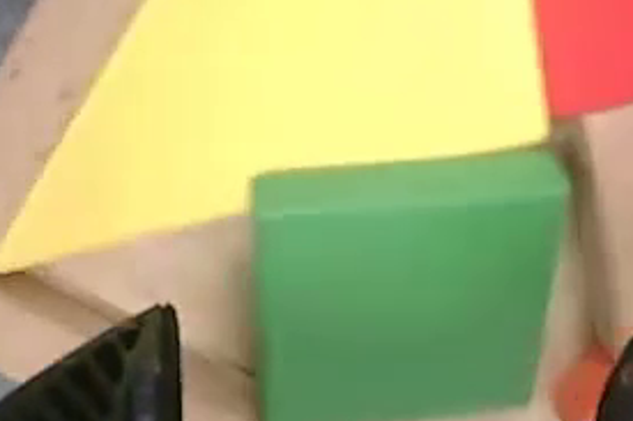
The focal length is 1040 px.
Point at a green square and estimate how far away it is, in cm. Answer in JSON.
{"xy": [410, 281], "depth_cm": 12.2}
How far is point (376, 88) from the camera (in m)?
0.12
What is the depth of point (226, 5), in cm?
11.4
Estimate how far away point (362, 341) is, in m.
0.13
